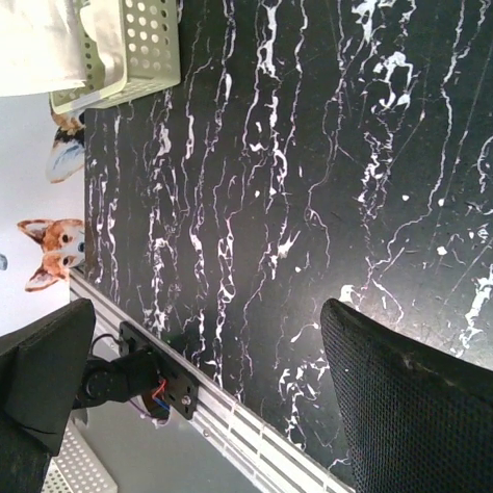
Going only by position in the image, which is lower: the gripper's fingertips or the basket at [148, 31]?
the gripper's fingertips
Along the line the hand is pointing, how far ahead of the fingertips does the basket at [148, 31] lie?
about 0.389 metres
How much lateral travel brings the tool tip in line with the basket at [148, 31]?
left by 0.071 metres
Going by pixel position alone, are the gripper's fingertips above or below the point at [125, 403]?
above
